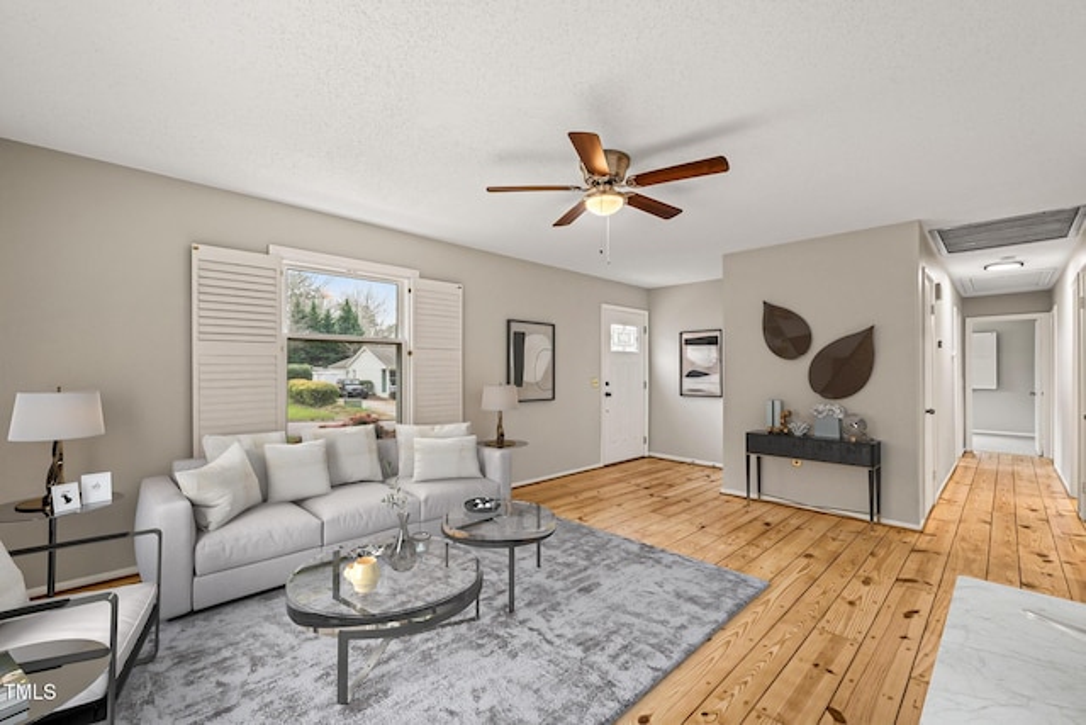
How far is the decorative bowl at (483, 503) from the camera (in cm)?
322.3
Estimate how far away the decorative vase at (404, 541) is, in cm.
248.6
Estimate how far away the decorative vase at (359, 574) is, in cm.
213.1
